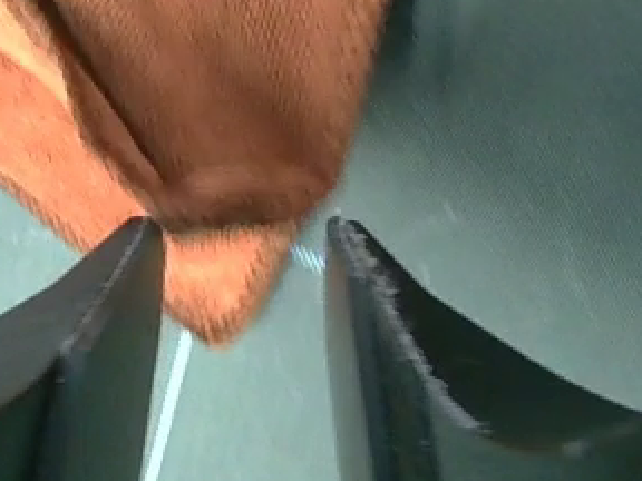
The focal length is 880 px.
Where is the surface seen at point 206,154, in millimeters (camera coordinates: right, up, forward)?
(-23, 17, 172)

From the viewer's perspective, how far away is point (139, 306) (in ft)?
0.384

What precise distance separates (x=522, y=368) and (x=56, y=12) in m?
0.127

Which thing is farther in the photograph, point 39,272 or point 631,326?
point 39,272

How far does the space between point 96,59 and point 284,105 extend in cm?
4.0

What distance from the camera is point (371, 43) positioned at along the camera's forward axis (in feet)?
0.521

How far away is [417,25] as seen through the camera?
161 mm

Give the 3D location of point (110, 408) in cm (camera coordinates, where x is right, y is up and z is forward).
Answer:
(-2.3, -1.8, 9.7)

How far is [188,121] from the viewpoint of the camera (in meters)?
0.172

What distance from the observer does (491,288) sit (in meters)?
0.174

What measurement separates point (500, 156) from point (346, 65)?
3.3 centimetres

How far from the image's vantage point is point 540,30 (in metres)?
0.152

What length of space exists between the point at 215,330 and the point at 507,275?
71 millimetres

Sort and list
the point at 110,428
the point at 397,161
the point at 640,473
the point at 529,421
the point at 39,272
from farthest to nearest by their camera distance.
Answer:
1. the point at 39,272
2. the point at 397,161
3. the point at 110,428
4. the point at 529,421
5. the point at 640,473

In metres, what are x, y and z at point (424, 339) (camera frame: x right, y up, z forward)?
(0.011, -0.010, 0.095)

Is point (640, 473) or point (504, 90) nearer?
point (640, 473)

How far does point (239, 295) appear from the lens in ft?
0.655

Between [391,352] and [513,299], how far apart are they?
3.38 inches

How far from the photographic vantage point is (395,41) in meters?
0.164

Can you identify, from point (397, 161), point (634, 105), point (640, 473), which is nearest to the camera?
point (640, 473)

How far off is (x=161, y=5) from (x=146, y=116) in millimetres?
23

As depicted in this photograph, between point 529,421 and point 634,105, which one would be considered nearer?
point 529,421

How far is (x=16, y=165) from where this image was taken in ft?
0.732
